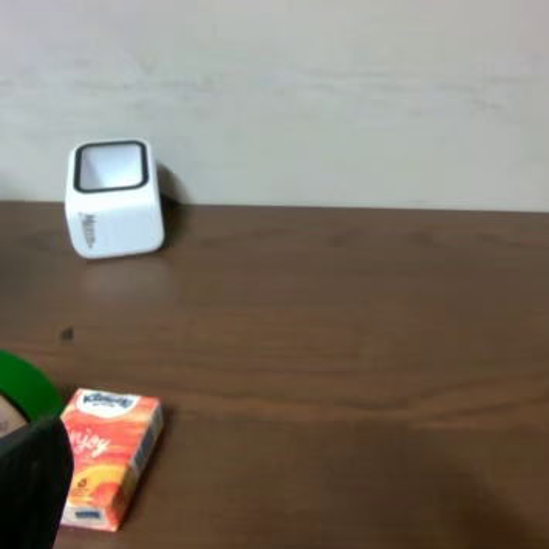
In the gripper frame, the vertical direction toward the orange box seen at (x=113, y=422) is down.
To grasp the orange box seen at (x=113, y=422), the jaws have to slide left.
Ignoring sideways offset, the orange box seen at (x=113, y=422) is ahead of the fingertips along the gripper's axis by 14.7cm.
